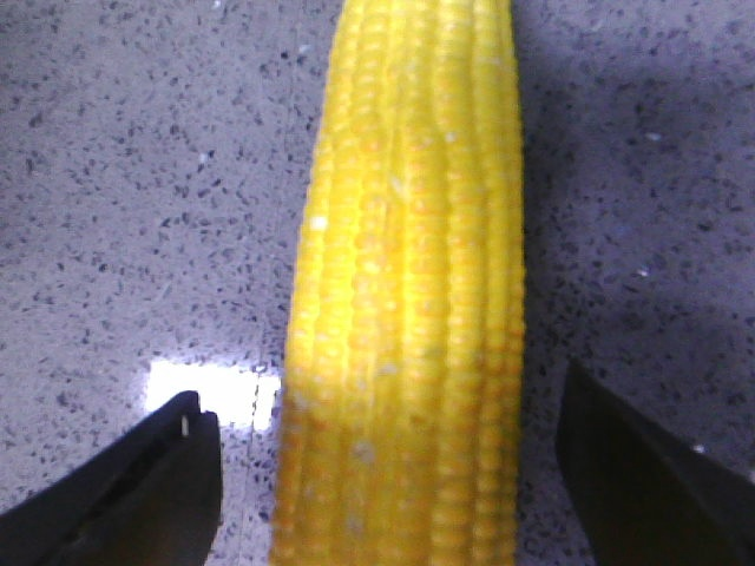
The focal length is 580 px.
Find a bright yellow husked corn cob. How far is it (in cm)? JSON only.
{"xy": [399, 429], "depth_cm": 10.6}
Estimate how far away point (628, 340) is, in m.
0.148
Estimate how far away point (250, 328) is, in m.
0.162
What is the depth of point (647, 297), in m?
0.148
